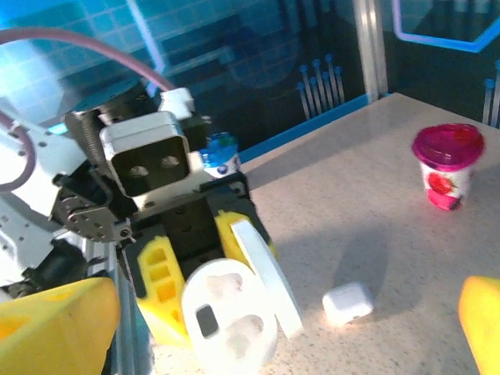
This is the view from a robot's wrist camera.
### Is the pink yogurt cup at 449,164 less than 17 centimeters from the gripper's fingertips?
No

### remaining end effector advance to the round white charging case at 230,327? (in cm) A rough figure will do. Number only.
4

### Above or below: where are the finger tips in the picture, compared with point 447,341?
Above

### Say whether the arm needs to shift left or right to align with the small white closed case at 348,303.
right

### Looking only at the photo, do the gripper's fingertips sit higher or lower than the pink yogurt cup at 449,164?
Lower

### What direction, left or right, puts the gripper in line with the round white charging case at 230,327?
left

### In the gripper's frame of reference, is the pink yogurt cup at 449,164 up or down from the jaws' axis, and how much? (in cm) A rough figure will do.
down: 13

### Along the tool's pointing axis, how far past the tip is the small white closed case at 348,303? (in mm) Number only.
234

